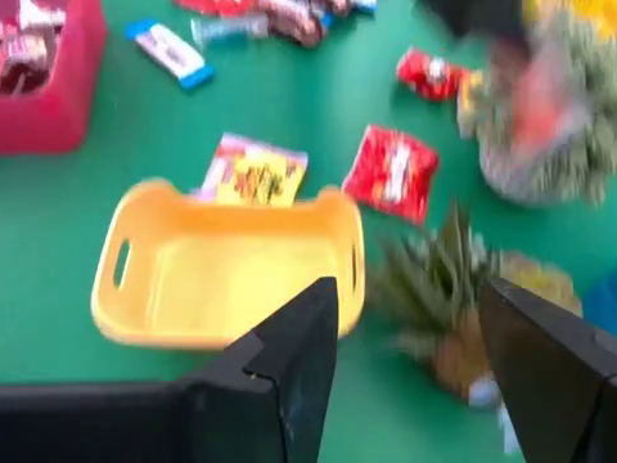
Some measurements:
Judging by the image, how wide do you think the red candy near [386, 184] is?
7.0 cm
